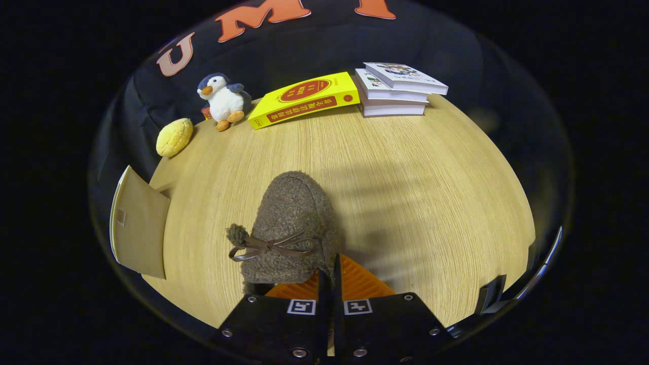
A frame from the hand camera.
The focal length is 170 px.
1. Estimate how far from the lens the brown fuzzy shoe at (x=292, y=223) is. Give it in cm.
13
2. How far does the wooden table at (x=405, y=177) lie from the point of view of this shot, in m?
0.22
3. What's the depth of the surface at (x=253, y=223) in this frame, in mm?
224
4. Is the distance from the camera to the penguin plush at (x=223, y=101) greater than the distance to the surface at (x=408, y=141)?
yes
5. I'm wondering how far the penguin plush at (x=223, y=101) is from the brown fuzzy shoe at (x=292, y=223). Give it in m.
0.47
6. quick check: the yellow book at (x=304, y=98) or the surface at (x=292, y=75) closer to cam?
yellow book at (x=304, y=98)
